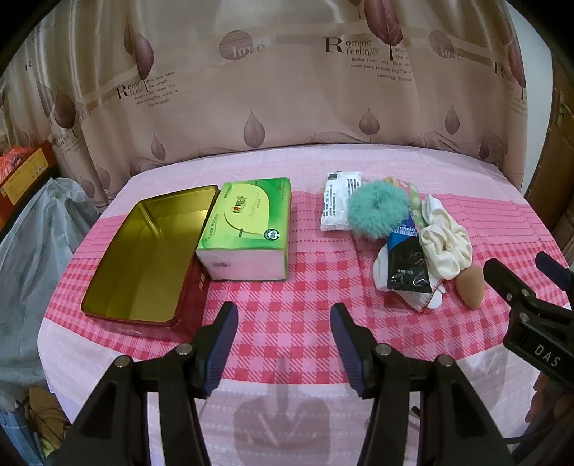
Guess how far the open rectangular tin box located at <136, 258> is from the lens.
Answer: around 30.5 centimetres
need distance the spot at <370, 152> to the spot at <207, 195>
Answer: around 37.5 centimetres
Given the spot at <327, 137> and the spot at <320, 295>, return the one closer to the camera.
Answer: the spot at <320, 295>
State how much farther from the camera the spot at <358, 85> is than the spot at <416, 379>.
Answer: around 30.4 centimetres
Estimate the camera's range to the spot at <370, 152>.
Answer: around 45.4 centimetres
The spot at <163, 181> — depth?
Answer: around 48.5 centimetres
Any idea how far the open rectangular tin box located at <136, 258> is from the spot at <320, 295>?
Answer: around 29.3 centimetres
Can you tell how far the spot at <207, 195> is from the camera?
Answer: around 34.0 centimetres
